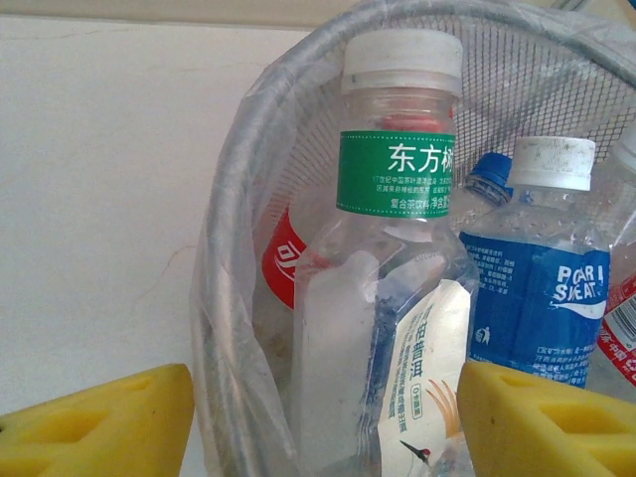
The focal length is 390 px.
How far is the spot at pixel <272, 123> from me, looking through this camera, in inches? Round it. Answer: 4in from the camera.
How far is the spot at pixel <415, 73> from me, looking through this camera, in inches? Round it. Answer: 5in from the camera.
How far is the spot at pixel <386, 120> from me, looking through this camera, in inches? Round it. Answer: 5in from the camera.
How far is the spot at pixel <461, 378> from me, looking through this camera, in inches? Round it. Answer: 4in from the camera.
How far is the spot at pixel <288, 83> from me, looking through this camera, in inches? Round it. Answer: 5in from the camera.
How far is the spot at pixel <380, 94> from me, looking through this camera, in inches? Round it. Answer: 5in from the camera.
